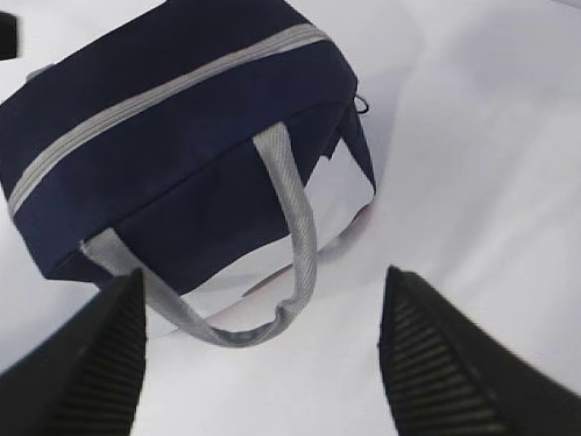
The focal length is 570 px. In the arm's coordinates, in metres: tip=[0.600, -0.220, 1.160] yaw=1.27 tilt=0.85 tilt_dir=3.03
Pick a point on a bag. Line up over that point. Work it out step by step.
Bag: at (171, 119)
Going straight down, the gripper lands at: (348, 400)
Error right in the picture: about -0.079 m
Error up in the picture: about 0.139 m
Picture right, in the arm's axes = (cos(yaw), sin(yaw)) = (cos(1.27), sin(1.27)) = (0.296, 0.955)
Picture up, in the arm's axes = (-sin(yaw), cos(yaw)) = (-0.955, 0.296)
Move = error right * picture right + error up * picture up = -0.079 * (0.296, 0.955) + 0.139 * (-0.955, 0.296) = (-0.156, -0.034) m
New position = tip + move = (0.600, -0.220) + (-0.156, -0.034) = (0.444, -0.254) m
Length of the move = sqrt((-0.156)^2 + (-0.034)^2) = 0.160 m
Lined up already (within 0.02 m)? 0.160 >= 0.02, so no
